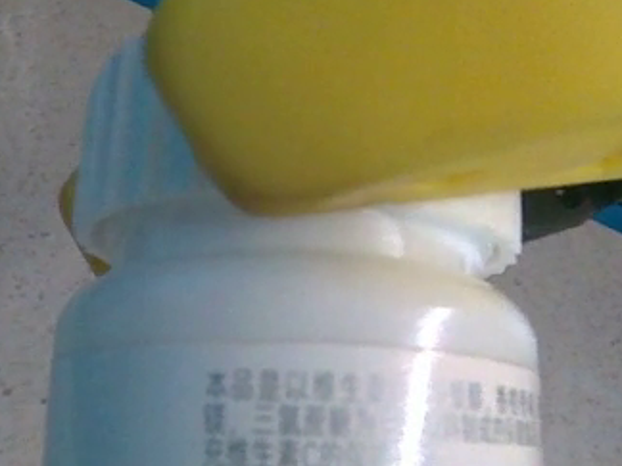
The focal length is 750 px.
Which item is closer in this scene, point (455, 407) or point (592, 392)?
point (455, 407)

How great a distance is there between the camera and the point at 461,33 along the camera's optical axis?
0.044 metres

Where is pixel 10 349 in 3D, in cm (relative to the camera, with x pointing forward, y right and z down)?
(35.3, -14.7, 5.7)

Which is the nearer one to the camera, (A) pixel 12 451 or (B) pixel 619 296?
(A) pixel 12 451

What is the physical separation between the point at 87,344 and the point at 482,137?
0.106 feet

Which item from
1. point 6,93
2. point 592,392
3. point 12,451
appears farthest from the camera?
point 6,93

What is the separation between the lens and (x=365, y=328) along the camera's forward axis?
0.171 feet

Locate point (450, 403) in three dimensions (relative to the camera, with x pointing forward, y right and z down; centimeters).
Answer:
(5.4, 1.0, 1.2)

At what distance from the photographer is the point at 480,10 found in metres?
0.044

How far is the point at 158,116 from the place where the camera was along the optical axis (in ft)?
0.192

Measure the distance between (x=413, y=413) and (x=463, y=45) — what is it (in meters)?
0.025

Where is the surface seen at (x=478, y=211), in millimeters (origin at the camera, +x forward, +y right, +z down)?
(62, 14, -2)

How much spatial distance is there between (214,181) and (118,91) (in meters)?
0.017

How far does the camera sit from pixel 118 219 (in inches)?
2.41

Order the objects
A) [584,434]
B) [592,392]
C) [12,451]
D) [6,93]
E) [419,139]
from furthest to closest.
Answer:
[6,93]
[592,392]
[584,434]
[12,451]
[419,139]

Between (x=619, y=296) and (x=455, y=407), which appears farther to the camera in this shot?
(x=619, y=296)

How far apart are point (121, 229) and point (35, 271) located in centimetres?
36.0

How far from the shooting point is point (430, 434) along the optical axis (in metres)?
0.052

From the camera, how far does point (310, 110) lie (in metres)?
0.047

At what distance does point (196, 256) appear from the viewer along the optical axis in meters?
0.055

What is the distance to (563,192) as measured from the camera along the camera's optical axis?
12.5cm
